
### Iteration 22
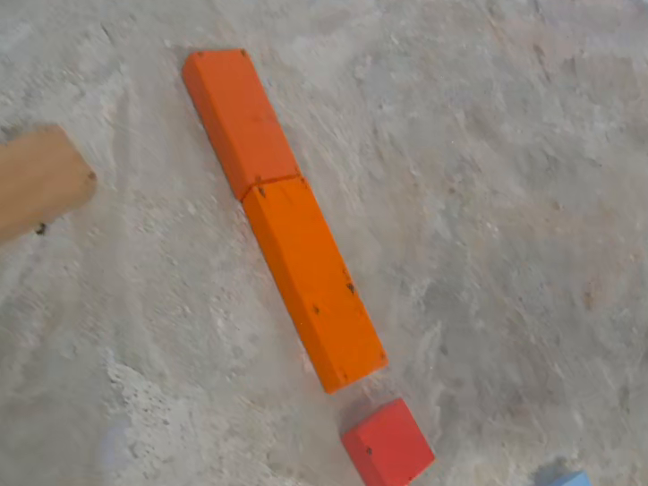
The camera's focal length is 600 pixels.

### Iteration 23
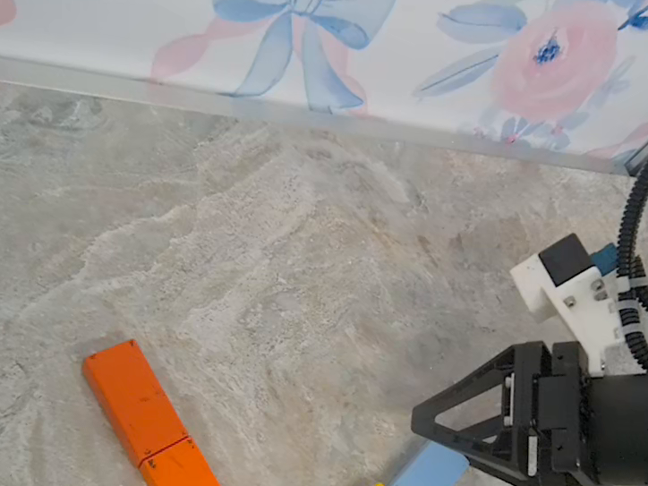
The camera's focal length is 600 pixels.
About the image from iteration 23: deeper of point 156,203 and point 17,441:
point 156,203
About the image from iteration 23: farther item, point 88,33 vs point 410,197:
point 410,197
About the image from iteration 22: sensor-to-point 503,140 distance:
40 centimetres
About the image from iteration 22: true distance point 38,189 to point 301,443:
13 centimetres
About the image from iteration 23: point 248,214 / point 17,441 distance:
21 centimetres
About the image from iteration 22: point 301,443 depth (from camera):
24 centimetres
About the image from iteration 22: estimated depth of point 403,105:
36 centimetres
